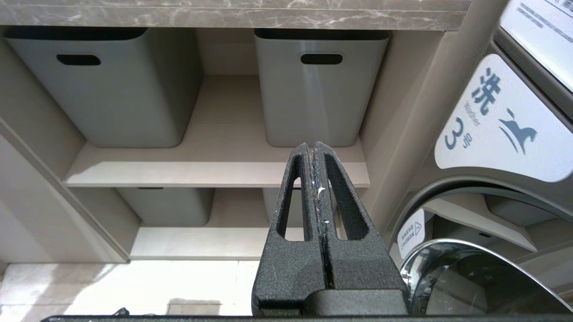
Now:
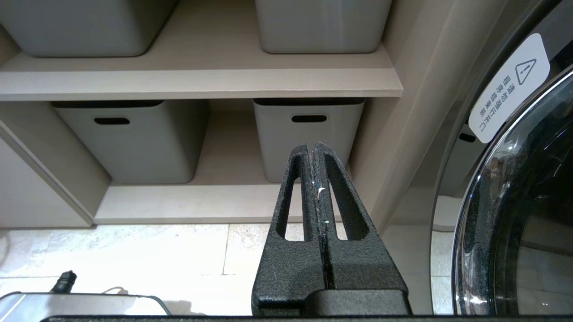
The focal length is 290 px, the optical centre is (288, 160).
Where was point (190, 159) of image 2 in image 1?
[207, 207]
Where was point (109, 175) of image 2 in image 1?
[139, 218]
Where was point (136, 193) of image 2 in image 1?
[162, 234]
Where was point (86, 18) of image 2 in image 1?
[142, 127]
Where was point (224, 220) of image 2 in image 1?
[234, 258]
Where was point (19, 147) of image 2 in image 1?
[85, 213]
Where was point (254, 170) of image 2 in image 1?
[258, 213]
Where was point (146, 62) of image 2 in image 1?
[182, 153]
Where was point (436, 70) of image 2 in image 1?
[388, 182]
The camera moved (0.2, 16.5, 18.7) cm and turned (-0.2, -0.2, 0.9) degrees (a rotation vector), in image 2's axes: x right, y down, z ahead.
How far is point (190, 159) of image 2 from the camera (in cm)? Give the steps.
Same point in image 1: (207, 207)
Lens distortion: small
Without the rotation = (207, 207) rotated by (0.2, 0.2, -0.9) degrees = (209, 207)
Disparity in y = 207 - 159 = 48 px
Pixels from centre = 207 - 160 = 47 px
Depth = (focal length · move down - pixels from centre · move ahead) / disparity = (290 · 16.5 - 47 · 18.7) / 48 = (4785 - 878.9) / 48 = 3906.1 / 48 = 81.4 cm
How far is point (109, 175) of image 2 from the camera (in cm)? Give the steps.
Same point in image 1: (139, 218)
Lens distortion: small
Without the rotation = (139, 218) rotated by (0.2, 0.2, -0.9) degrees = (141, 219)
Disparity in y = 219 - 175 = 44 px
Pixels from centre = 219 - 160 = 59 px
Depth = (focal length · move down - pixels from centre · move ahead) / disparity = (290 · 16.5 - 59 · 18.7) / 44 = (4785 - 1103.3) / 44 = 3681.7 / 44 = 83.7 cm
